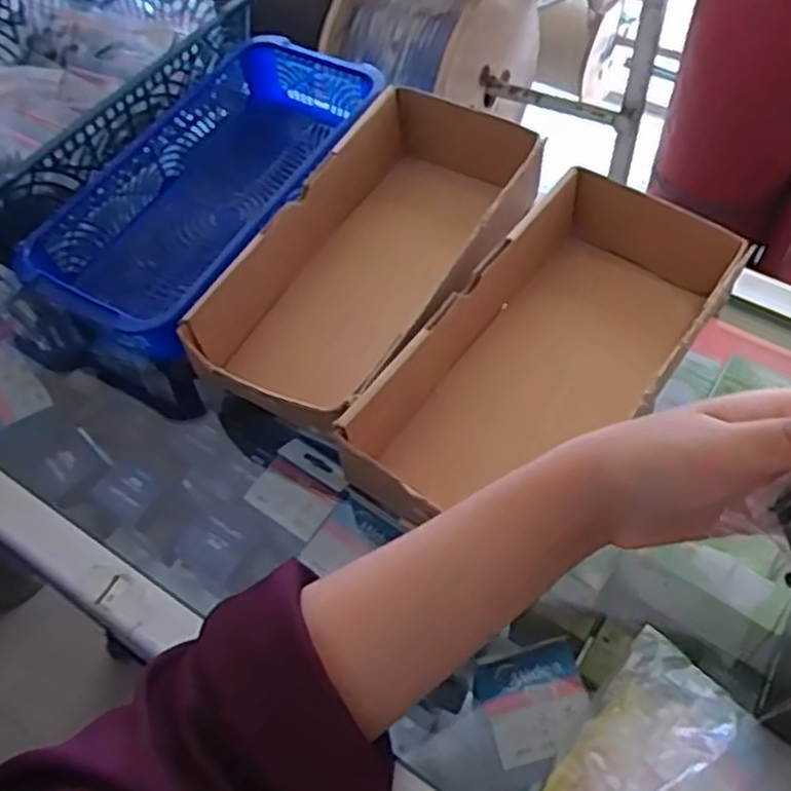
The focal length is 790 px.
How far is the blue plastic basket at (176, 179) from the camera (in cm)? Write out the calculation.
Endpoints: (295, 44), (83, 318)
Real size ≈ 24.2 cm
Size in the image = √((295 − 83)² + (318 − 44)²) = 346 px
Distance from the camera = focal length × real size ÷ size in the image = 790 × 24.2 ÷ 346 = 55.3 cm
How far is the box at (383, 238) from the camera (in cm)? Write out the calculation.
Endpoints: (487, 114), (236, 396)
Real size ≈ 23.7 cm
Size in the image = √((487 − 236)² + (396 − 114)²) = 378 px
Distance from the camera = focal length × real size ÷ size in the image = 790 × 23.7 ÷ 378 = 49.5 cm
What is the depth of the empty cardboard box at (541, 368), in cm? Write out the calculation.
Endpoints: (684, 209), (398, 516)
Real size ≈ 23.6 cm
Size in the image = √((684 − 398)² + (516 − 209)²) = 420 px
Distance from the camera = focal length × real size ÷ size in the image = 790 × 23.6 ÷ 420 = 44.4 cm
